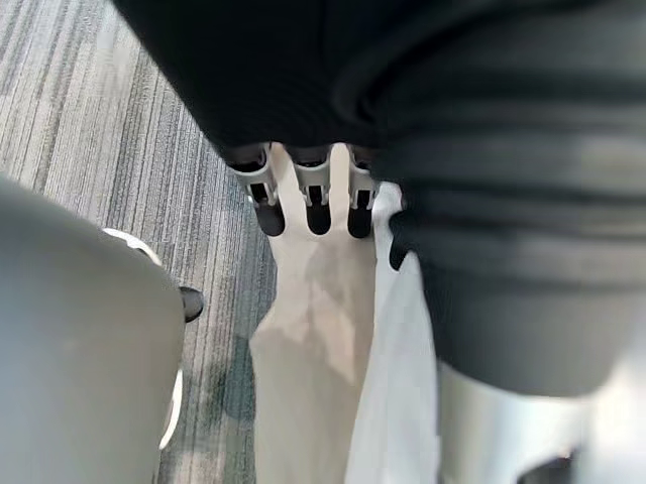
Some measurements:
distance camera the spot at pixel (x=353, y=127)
About 7.5 cm.

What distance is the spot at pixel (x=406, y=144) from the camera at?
About 6.4 cm.

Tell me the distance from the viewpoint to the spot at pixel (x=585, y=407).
About 6.9 cm.

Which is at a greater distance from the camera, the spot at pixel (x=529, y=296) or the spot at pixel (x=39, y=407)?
The spot at pixel (x=39, y=407).

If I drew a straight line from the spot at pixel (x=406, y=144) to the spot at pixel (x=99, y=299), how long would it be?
About 14.7 cm.

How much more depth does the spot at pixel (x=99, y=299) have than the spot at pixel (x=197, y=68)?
About 7.5 cm.

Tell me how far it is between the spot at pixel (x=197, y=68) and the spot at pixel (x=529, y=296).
About 7.9 cm.

